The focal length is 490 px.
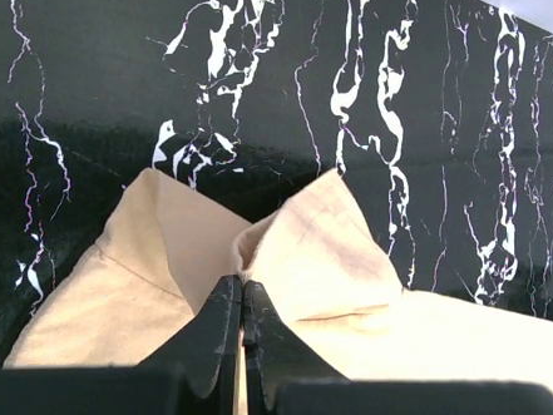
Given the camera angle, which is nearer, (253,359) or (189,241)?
(253,359)

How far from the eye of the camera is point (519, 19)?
0.41 meters

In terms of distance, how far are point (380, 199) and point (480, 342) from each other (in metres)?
0.16

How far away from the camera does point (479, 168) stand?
387 mm

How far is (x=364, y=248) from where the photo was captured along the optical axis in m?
0.28

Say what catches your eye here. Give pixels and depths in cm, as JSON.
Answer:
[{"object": "cloth", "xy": [314, 252], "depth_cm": 25.7}]

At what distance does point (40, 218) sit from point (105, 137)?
0.154ft

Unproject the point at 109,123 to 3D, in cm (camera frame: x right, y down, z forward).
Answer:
(-7.7, -3.9, 22.4)

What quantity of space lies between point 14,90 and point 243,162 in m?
0.12

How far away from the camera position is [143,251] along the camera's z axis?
0.23 metres

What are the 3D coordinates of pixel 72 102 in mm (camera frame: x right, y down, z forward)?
(-91, -47, 214)

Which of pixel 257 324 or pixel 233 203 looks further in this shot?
pixel 233 203

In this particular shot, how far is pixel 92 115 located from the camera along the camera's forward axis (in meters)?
0.22

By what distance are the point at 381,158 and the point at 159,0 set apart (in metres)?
0.17

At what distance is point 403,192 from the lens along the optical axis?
0.34 meters

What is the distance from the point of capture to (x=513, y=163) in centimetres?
41.3

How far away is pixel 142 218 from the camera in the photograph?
0.23 meters

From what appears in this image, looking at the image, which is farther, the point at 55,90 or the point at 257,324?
the point at 55,90
